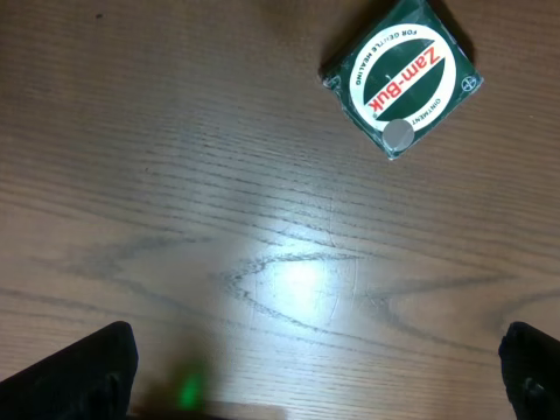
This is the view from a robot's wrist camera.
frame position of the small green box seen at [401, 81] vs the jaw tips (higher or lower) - higher
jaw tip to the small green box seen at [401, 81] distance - 151 mm
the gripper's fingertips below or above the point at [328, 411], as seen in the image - above
